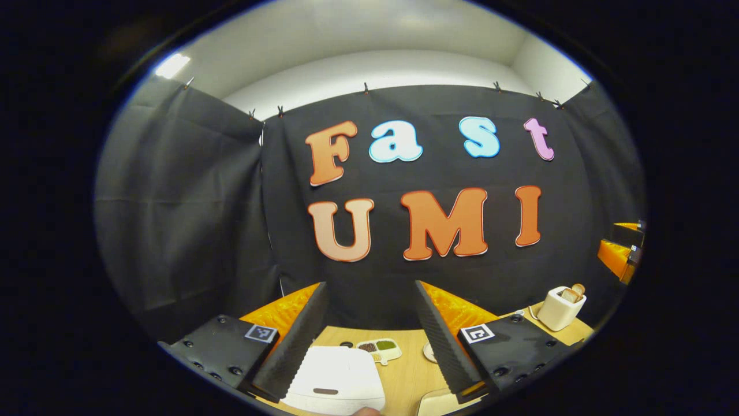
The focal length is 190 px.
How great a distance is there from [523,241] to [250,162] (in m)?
1.442

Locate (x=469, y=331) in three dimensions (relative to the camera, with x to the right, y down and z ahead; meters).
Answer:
(0.048, 0.066, 0.061)

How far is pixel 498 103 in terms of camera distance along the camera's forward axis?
25.81 inches

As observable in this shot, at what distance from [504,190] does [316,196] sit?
0.855m

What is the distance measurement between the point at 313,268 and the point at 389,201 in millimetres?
515

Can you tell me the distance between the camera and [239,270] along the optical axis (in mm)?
651

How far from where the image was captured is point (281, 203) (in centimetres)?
88.0

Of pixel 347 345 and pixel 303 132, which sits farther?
pixel 303 132

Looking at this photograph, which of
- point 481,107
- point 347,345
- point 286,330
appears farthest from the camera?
point 481,107

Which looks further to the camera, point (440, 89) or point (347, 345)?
point (440, 89)

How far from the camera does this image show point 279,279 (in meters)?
0.884

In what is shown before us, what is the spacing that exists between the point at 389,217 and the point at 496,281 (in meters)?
0.597

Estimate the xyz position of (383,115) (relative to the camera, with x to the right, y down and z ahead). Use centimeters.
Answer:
(6.2, -52.3, 78.4)

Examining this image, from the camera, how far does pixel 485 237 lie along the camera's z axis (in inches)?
25.68

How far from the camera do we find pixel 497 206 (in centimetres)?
64.5

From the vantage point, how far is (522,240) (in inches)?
23.94

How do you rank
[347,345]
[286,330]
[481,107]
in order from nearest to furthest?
[286,330] → [347,345] → [481,107]

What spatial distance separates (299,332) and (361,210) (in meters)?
0.698

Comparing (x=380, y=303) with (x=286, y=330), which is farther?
(x=380, y=303)

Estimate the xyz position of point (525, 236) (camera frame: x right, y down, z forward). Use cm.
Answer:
(69.5, 12.6, 60.4)

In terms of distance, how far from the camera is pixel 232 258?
624 mm

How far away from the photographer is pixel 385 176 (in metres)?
0.757

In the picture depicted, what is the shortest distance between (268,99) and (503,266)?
6.257 feet
